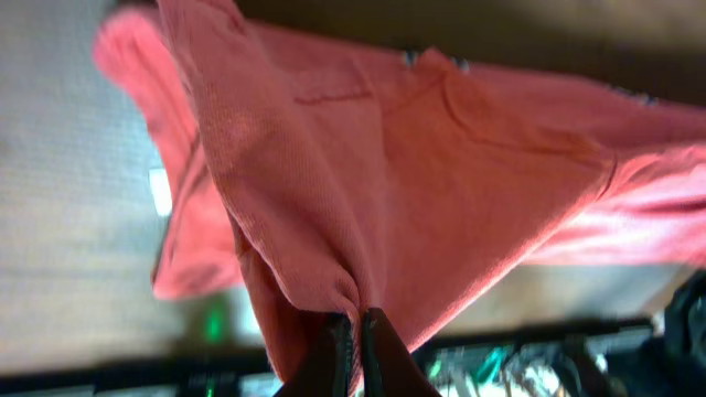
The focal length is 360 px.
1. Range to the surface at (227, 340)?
36 centimetres.
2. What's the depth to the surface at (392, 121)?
22 centimetres.
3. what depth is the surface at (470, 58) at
23 centimetres.
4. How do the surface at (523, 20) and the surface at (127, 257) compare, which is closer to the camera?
The surface at (523, 20).
